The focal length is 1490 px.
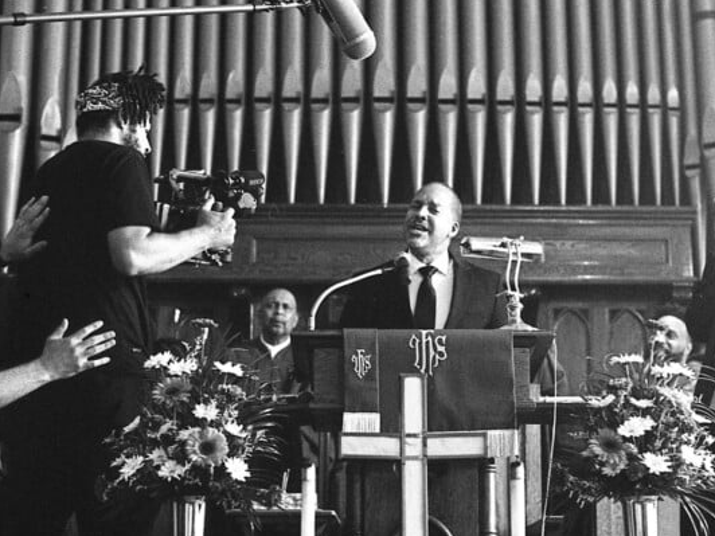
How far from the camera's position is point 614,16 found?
8082 millimetres

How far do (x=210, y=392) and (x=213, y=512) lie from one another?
5.88 feet

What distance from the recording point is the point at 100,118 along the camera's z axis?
4605mm

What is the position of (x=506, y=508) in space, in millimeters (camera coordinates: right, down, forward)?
(460, 746, 4607)

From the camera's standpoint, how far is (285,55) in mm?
7960

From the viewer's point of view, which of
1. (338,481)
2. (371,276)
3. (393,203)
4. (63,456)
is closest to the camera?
(63,456)

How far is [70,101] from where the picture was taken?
26.0 feet

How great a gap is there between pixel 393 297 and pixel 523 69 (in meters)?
2.91

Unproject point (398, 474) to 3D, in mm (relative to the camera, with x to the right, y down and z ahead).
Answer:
(118, 594, 4271)

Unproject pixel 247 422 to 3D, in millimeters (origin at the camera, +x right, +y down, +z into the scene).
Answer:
(-322, 454, 4382)

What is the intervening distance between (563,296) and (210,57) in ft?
7.40

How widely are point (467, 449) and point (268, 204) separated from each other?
11.6 ft

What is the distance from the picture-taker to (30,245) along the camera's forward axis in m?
4.46

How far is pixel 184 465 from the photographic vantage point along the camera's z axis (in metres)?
4.15

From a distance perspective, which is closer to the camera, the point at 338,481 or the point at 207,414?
the point at 207,414

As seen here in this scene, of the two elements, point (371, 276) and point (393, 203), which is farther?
point (393, 203)

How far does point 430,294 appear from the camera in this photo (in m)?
5.40

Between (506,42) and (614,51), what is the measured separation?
0.60 metres

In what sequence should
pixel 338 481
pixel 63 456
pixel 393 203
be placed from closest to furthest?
pixel 63 456 → pixel 338 481 → pixel 393 203

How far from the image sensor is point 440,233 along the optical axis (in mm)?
5571

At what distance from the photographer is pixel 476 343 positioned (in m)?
4.41

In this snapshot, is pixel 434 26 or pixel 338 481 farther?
pixel 434 26

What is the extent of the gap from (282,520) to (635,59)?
11.7 ft
